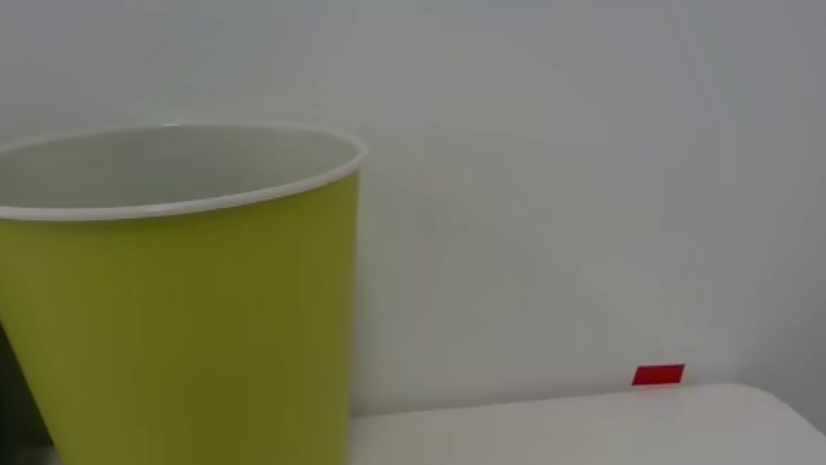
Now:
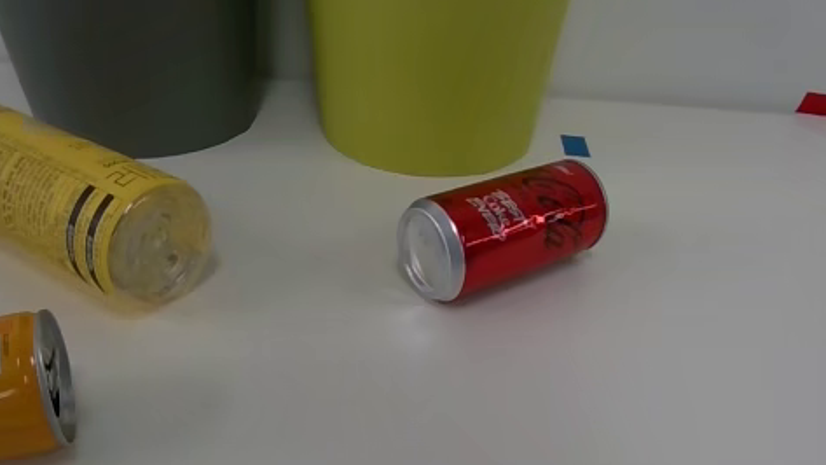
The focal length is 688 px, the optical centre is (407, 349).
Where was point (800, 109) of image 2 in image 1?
[635, 381]
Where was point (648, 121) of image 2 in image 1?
[477, 434]
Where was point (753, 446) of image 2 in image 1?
out of view
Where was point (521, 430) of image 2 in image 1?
out of view
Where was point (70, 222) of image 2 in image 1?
out of view
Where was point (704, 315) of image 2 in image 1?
out of view
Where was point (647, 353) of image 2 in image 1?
out of view
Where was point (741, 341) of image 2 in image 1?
out of view
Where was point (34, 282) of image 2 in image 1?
out of view
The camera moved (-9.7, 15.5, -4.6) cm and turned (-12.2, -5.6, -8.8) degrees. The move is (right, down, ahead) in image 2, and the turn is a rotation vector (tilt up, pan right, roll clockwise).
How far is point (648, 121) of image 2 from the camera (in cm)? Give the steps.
Same point in image 1: (477, 434)
Lens distortion: small
Corrected for the turn = (477, 434) rotated by (12.2, 5.6, 8.8) degrees = (543, 303)
Disparity in y = 303 − 121 = 182 px
Pixels from centre = 303 − 349 = -46 px
Depth = (focal length × move down − pixels from centre × move ahead) / disparity = (688 × 15.5 − (-46) × (-4.6)) / 182 = (10664 − 211.6) / 182 = 10452.4 / 182 = 57.4 cm
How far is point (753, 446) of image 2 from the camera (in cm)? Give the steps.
Same point in image 1: out of view, so can't triangulate
Depth by eye ≈ 28.9 cm
